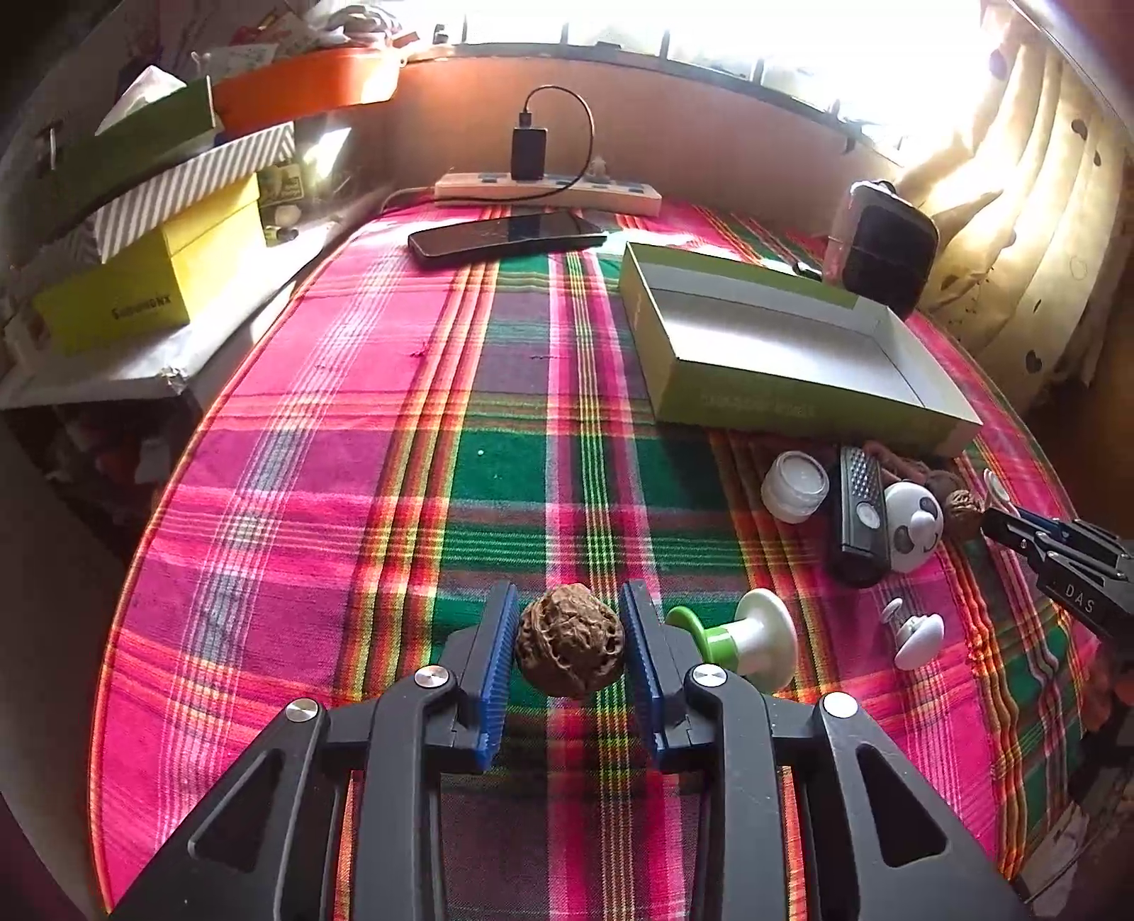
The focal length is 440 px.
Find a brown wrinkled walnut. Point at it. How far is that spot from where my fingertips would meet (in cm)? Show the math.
Where the fingertips would meet: pixel (566, 596), depth ≈ 13.1 cm
Brown wrinkled walnut: pixel (571, 640), depth ≈ 9.7 cm
Ahead = object depth − fingertip depth = 9.7 − 13.1 = -3.4 cm
Right of the fingertips ≈ 0.1 cm
Down from the fingertips ≈ 0.2 cm
Distance = √(ahead² + right² + down²) = √((-3.4)² + 0.1² + 0.2²) = 3.4 cm
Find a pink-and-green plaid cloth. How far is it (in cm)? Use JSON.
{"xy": [355, 461], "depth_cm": 16.9}
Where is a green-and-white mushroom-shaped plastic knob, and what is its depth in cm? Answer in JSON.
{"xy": [745, 635], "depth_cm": 11.4}
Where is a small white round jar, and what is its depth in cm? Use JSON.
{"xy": [796, 486], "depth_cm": 16.1}
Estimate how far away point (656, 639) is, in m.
0.088
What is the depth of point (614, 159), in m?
0.494
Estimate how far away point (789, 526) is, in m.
0.170
